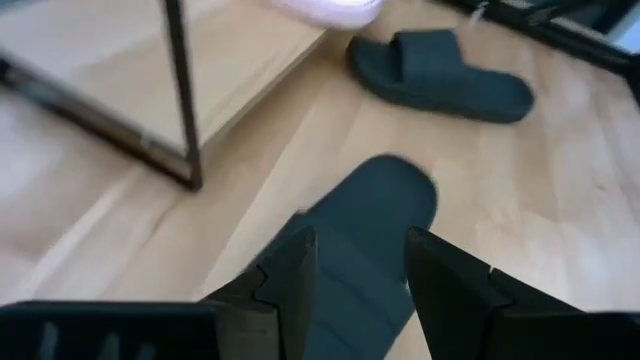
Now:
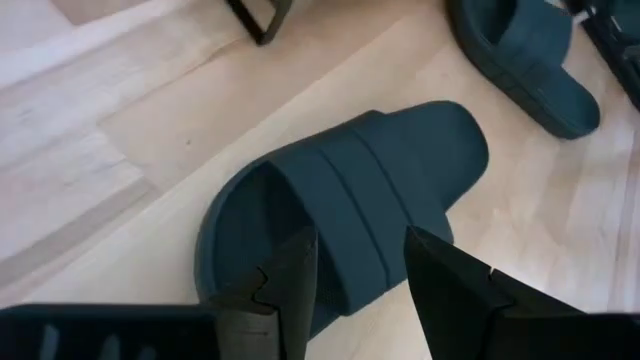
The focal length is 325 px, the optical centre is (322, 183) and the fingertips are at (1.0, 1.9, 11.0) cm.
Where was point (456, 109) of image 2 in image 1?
[386, 160]
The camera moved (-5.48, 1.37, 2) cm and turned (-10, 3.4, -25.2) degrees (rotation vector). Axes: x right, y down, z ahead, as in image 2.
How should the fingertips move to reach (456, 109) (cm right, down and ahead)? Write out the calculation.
Match in image 1: (386, 160)
Lens distortion: small
Corrected for the turn = (386, 160) rotated by (10, -3.4, 25.2) degrees = (384, 130)
Shift in x = 384 − 456 = -72 px
Pixels from centre = 384 − 322 = 62 px
Depth = (focal length × move right − pixels from centre × move ahead) / shift = (325 × (-5.48) − 62 × 2) / (-72) = (-1781 − 124) / (-72) = -1905 / (-72) = 26.5 cm
Right of the camera = (x − centre x) × depth / focal length = (456 − 322) × 26.5 / 325 = 10.9 cm
Down from the camera = (y − centre y) × depth / focal length = (109 − 183) × 26.5 / 325 = -6.0 cm
From the fingertips = (right, down, depth) − fingertips = (10.9, -6.0, 26.5) − (1.0, 1.9, 11.0) = (9.9, -7.9, 15.5) cm
If I closed now, would that point be between the fingertips? no
